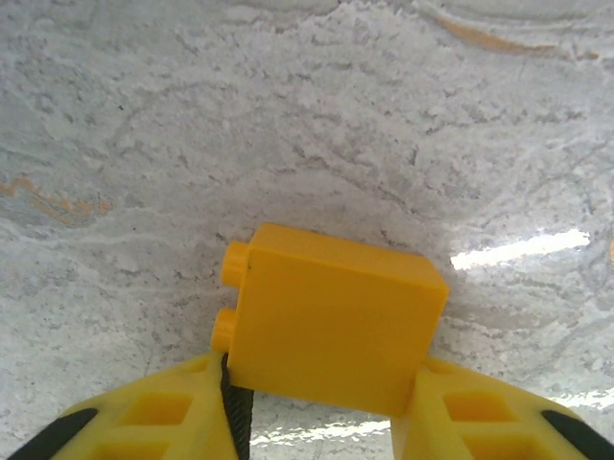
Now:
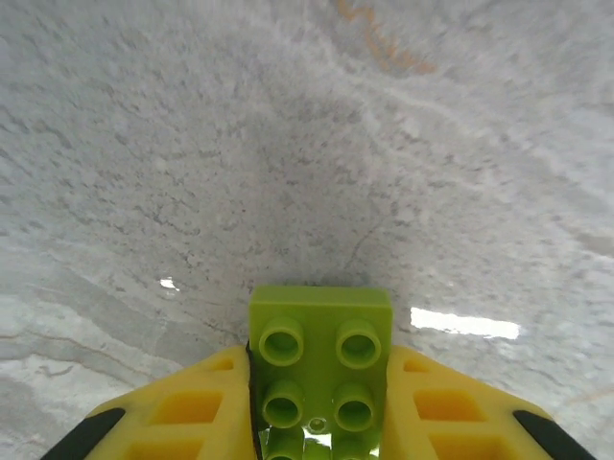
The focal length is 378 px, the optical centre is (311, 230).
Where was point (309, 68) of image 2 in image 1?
[7, 250]
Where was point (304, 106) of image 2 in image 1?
[24, 283]
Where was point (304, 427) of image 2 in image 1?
out of view
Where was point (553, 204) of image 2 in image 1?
hidden
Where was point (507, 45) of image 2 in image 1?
[167, 151]
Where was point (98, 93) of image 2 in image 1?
out of view
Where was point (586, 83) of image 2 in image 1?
[271, 151]
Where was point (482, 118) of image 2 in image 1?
[186, 227]
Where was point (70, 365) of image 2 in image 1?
out of view
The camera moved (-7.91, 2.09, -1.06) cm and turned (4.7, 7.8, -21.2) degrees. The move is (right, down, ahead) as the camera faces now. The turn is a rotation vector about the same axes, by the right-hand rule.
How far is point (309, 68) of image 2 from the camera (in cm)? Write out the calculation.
In image 1: (7, 250)
Lens distortion: small
Without the rotation = (7, 250) rotated by (-4.7, -7.8, 21.2) degrees = (-76, 149)
Parallax in x = -76 − 309 = -385 px
Pixels from centre = -76 − 311 = -387 px
Depth = (focal length × move right − pixels from centre × move ahead) / parallax = (378 × (-7.91) − (-387) × (-1.06)) / (-385) = (-2989.98 − 410.22) / (-385) = -3400.2 / (-385) = 8.8 cm
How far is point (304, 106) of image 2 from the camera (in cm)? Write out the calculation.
In image 1: (24, 283)
Lens distortion: small
Without the rotation = (24, 283) rotated by (-4.7, -7.8, 21.2) degrees = (-73, 191)
Parallax in x = -73 − 304 = -377 px
Pixels from centre = -73 − 311 = -384 px
Depth = (focal length × move right − pixels from centre × move ahead) / parallax = (378 × (-7.91) − (-384) × (-1.06)) / (-377) = (-2989.98 − 407.04) / (-377) = -3397.02 / (-377) = 9.0 cm
